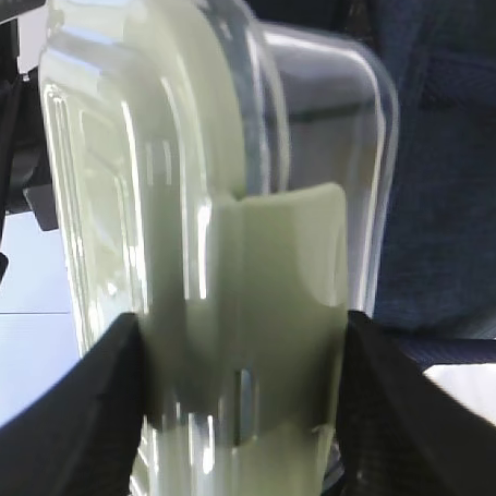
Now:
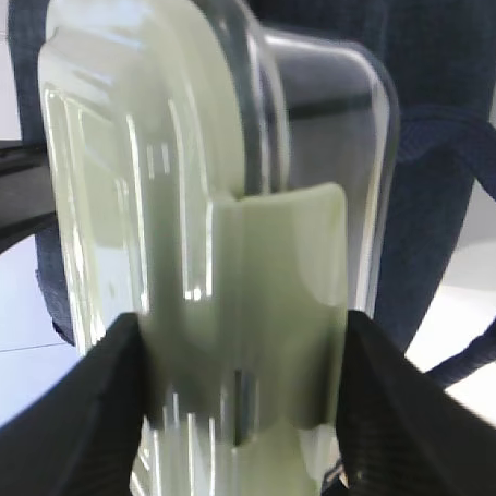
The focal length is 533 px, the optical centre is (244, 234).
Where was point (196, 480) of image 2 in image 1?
moved
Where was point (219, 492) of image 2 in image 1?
moved
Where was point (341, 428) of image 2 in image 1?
on the gripper
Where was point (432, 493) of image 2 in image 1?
on the gripper
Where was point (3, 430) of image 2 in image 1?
on the gripper
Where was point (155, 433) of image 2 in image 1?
moved
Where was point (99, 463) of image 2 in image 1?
on the gripper
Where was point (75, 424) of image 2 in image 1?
on the gripper
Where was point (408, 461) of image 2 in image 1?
on the gripper
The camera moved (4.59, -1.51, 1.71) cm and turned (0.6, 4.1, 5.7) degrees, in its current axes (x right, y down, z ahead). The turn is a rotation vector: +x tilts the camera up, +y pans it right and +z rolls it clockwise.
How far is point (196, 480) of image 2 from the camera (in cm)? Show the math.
Same point in image 1: it moved, so can't triangulate
Depth by eye: about 10.9 cm
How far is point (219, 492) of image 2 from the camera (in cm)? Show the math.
Same point in image 1: it moved, so can't triangulate
Depth by eye: about 10.7 cm
